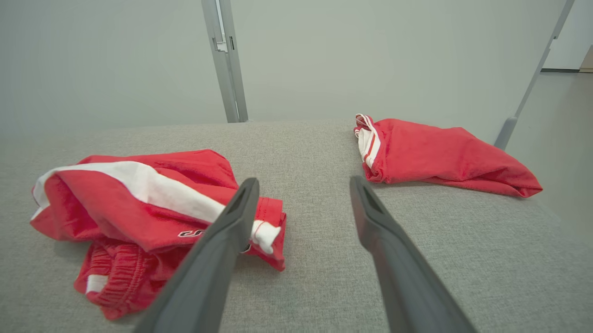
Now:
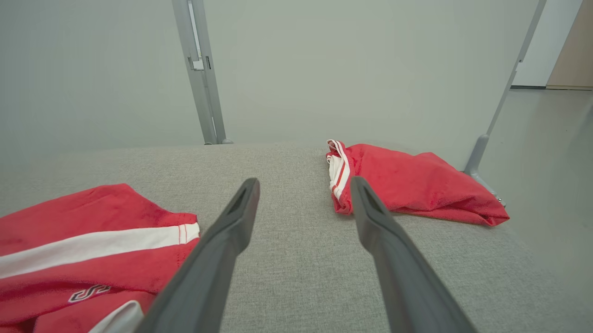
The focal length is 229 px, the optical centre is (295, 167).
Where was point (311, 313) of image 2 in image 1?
[348, 267]
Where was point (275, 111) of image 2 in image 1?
[298, 92]
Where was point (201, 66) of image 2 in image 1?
[225, 49]
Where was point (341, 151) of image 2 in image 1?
[370, 125]
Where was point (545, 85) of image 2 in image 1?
[578, 68]
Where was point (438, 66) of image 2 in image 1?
[467, 43]
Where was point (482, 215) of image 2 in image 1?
[514, 187]
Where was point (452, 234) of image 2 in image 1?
[484, 203]
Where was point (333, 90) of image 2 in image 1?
[356, 70]
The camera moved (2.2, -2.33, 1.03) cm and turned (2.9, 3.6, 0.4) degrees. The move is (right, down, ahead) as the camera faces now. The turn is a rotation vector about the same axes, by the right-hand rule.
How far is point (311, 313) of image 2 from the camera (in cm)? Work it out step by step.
Match in image 1: (348, 267)
Lens distortion: small
Corrected for the turn = (348, 267) rotated by (-2.9, -3.6, -0.4) degrees = (335, 279)
Parallax in y = 279 - 313 = -34 px
Pixels from centre = 279 - 167 = 112 px
Depth = (focal length * move down - pixels from centre * move ahead) / parallax = (229 * (-2.33) - 112 * 1.03) / (-34) = (-533.57 - 115.36) / (-34) = -648.93 / (-34) = 19.1 cm
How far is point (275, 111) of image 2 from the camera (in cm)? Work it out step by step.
Match in image 1: (298, 92)
Lens distortion: small
Corrected for the turn = (298, 92) rotated by (-2.9, -3.6, -0.4) degrees = (283, 105)
Parallax in x = 283 - 275 = 8 px, too small to triangulate
Estimated depth ~ 68.5 cm
